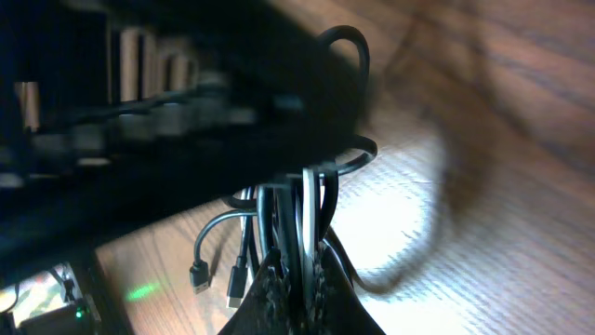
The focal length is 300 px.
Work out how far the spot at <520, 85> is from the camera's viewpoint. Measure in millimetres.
Approximately 115mm.

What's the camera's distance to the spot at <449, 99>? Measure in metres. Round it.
Approximately 0.13m.

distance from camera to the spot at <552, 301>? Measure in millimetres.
Approximately 112mm.

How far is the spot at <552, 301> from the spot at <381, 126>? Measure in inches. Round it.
Approximately 4in.

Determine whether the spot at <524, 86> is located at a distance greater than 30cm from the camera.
No.

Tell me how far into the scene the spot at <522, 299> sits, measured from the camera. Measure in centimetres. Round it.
Approximately 12cm.

